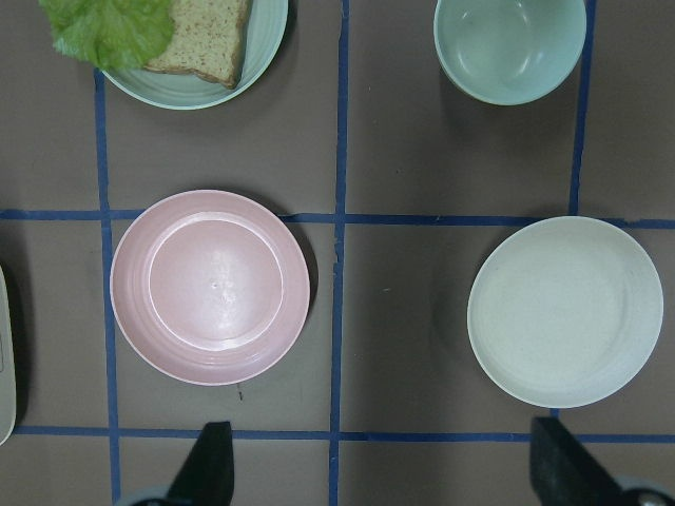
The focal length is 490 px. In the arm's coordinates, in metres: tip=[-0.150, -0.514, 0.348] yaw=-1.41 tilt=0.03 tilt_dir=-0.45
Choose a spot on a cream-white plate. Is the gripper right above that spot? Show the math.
Cream-white plate: at (565, 311)
Spot straight below the gripper: (349, 279)
Gap right in the picture: about 0.228 m
Gap up in the picture: about -0.038 m
Picture right, in the arm's axes = (cos(yaw), sin(yaw)) = (cos(-1.41), sin(-1.41)) = (0.160, -0.987)
Picture up, in the arm's axes = (-sin(yaw), cos(yaw)) = (0.987, 0.160)
Move = gap right * picture right + gap up * picture up = 0.228 * (0.160, -0.987) + (-0.038) * (0.987, 0.160) = (-0.001, -0.231) m
Target = tip + move = (-0.150, -0.514) + (-0.001, -0.231) = (-0.151, -0.745) m
Distance to move = sqrt((-0.001)^2 + (-0.231)^2) = 0.231 m
Lined up (within 0.02 m)? 0.231 >= 0.02, so no
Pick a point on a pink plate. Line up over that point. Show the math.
Pink plate: at (209, 278)
Spot straight below the gripper: (349, 279)
Gap right in the picture: about -0.146 m
Gap up in the picture: about 0.004 m
Picture right, in the arm's axes = (cos(yaw), sin(yaw)) = (cos(-1.41), sin(-1.41)) = (0.160, -0.987)
Picture up, in the arm's axes = (-sin(yaw), cos(yaw)) = (0.987, 0.160)
Move = gap right * picture right + gap up * picture up = -0.146 * (0.160, -0.987) + 0.004 * (0.987, 0.160) = (-0.019, 0.145) m
Target = tip + move = (-0.150, -0.514) + (-0.019, 0.145) = (-0.169, -0.369) m
Distance to move = sqrt((-0.019)^2 + 0.145^2) = 0.146 m
Already lined up (within 0.02 m)? 0.146 >= 0.02, so no
